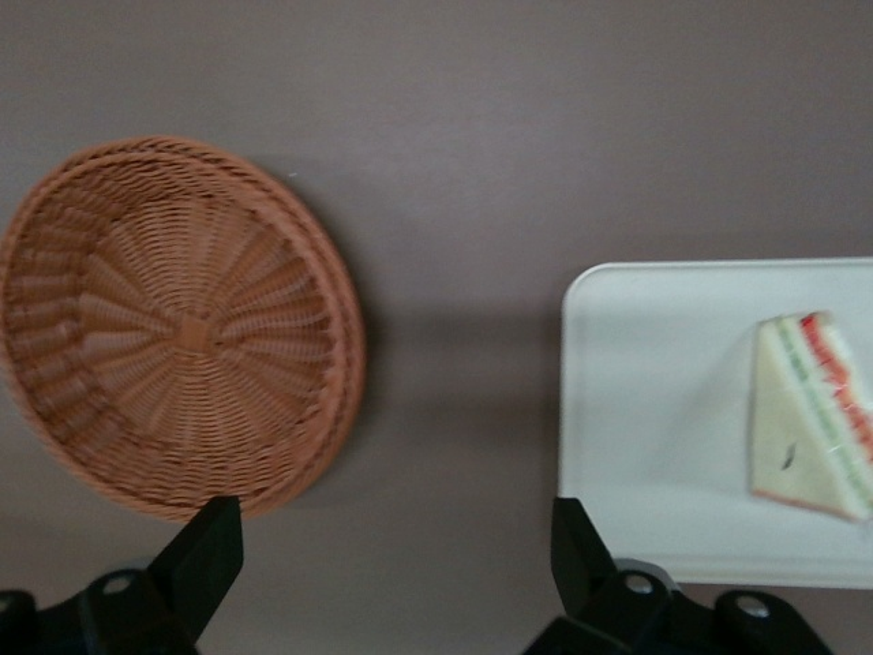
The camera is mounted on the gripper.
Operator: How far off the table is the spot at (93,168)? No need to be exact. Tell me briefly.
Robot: Its height is 54 mm.
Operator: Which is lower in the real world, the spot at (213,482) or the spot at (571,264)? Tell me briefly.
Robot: It's the spot at (571,264).
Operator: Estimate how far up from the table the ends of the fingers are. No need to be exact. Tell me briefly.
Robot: The tips are 265 mm up.
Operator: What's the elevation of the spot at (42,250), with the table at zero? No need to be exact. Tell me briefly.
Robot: It's 40 mm up.
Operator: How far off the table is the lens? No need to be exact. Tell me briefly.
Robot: It's 412 mm up.
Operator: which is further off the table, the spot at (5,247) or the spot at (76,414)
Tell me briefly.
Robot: The spot at (5,247) is higher.
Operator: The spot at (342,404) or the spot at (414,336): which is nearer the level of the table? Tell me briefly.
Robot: The spot at (414,336) is lower.
